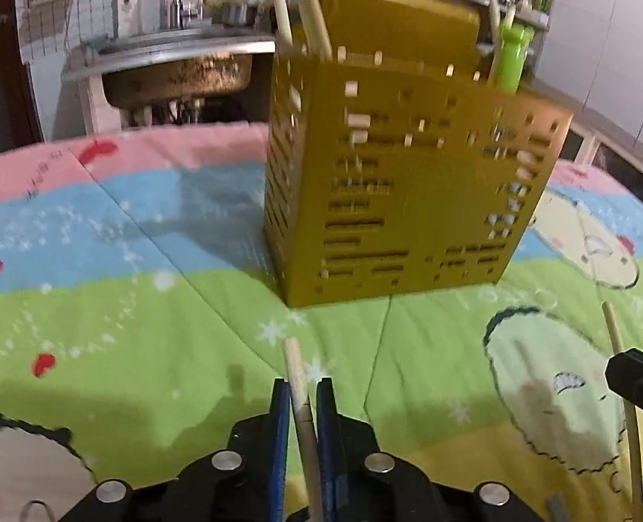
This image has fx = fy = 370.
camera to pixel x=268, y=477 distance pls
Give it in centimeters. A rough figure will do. Its depth is about 7 cm.
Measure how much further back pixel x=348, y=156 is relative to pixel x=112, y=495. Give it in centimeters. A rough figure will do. Around 9 cm, I think.
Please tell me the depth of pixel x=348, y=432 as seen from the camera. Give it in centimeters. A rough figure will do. Its depth is about 9 cm.
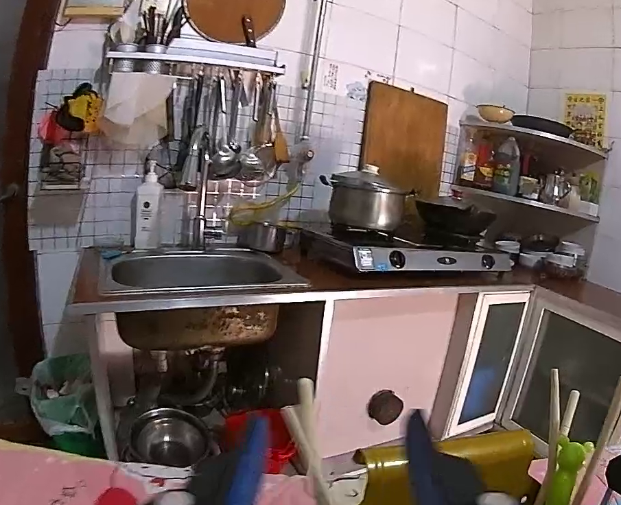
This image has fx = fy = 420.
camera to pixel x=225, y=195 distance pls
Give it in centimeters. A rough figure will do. Its depth is about 143 cm.
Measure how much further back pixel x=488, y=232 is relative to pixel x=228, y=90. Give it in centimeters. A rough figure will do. Around 71 cm, I think.
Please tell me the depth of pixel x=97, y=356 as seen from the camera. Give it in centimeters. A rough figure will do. Its depth is about 83 cm.
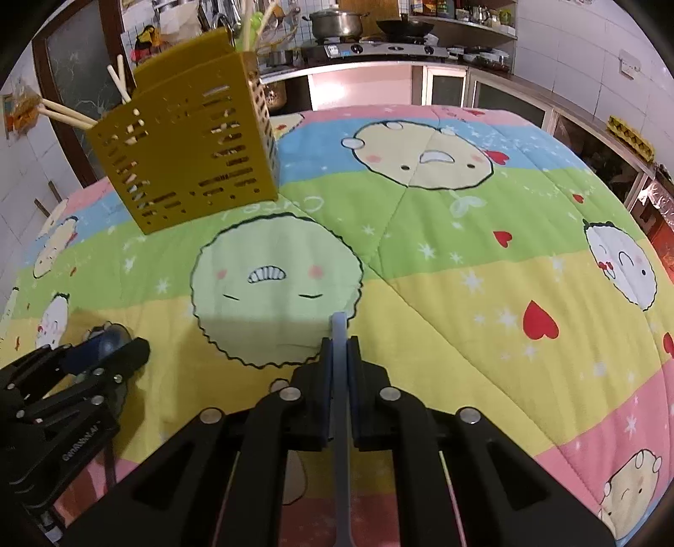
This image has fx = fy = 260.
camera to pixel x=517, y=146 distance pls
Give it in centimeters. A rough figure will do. Its depth is about 23 cm.
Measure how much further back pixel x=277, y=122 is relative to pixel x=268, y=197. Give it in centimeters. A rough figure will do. Around 10 cm, I think.
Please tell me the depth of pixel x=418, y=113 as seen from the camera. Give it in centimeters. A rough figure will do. Its depth is about 29 cm.
